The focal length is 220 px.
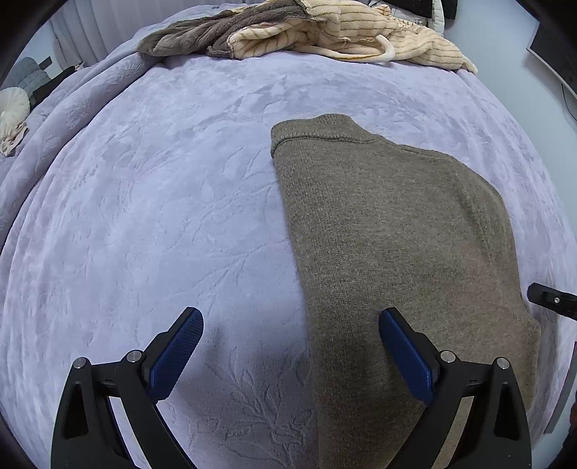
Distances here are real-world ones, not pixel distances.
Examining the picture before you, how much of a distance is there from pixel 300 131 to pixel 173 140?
0.474ft

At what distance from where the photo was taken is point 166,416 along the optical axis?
10.6cm

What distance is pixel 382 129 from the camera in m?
0.201

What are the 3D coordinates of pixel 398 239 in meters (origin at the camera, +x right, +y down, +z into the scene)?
(0.064, -0.004, 0.121)

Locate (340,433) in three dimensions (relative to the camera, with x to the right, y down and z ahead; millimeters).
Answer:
(27, 101, 86)

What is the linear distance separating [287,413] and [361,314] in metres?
0.085

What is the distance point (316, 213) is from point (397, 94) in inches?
9.68

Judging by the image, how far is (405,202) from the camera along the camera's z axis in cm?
13.4

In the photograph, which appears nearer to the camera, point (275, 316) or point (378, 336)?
point (378, 336)

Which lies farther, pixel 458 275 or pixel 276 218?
pixel 276 218

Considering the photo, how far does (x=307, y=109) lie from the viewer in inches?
8.01

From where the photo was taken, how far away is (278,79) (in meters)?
0.219

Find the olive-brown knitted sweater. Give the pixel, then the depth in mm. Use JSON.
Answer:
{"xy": [396, 223], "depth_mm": 126}

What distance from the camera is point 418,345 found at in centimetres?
7.2

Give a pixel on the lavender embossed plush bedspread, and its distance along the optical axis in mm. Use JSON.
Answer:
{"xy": [162, 202], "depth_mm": 170}

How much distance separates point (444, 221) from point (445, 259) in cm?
3.1

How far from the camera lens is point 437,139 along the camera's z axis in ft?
0.677

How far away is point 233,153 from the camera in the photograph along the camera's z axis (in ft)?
0.615

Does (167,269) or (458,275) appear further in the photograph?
(167,269)
